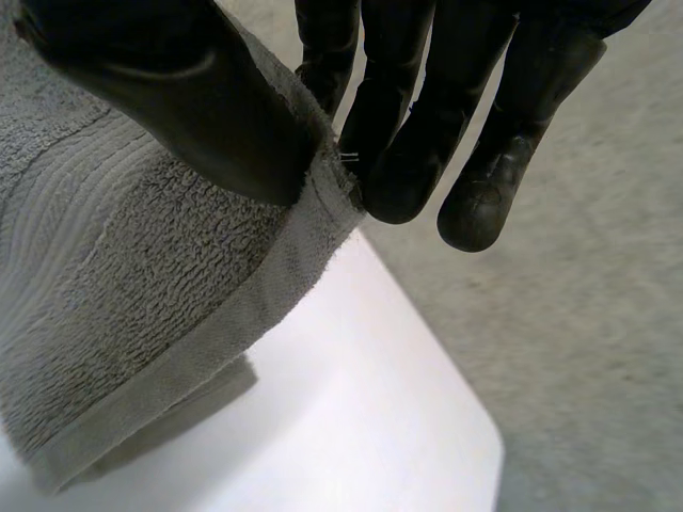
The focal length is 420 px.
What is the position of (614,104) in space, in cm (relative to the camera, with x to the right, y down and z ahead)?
(37.5, -20.2, 56.5)

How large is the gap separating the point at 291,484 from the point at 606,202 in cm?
54.6

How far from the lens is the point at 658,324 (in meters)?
0.57

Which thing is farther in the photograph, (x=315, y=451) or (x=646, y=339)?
(x=646, y=339)

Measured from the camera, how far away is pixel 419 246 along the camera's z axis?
0.71 metres

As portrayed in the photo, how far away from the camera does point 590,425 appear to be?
2.053 feet

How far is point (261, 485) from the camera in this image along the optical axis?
0.31 meters

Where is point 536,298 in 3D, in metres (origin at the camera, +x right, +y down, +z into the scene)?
(0.303, 0.070, 0.640)

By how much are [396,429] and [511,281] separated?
315 millimetres

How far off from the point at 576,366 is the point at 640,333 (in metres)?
0.10

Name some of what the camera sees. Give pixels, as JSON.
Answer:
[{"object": "towel", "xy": [128, 276]}]

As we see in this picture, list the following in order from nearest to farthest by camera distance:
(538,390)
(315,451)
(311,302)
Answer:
(315,451) < (311,302) < (538,390)

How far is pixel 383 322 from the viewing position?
2.018 ft

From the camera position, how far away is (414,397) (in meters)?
0.54

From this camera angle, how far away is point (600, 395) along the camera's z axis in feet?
2.02

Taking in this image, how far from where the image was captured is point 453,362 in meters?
0.71

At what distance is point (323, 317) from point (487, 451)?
0.33 m

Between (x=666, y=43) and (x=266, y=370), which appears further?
(x=666, y=43)
